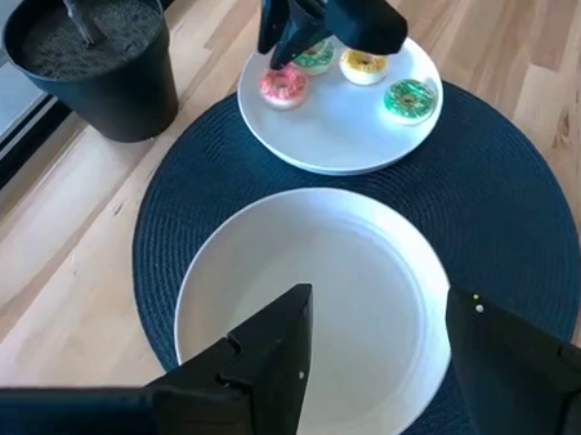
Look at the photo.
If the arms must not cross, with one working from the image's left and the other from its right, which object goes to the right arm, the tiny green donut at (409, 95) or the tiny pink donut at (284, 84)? The tiny green donut
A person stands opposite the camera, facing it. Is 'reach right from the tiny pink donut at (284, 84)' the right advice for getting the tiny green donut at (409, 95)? No
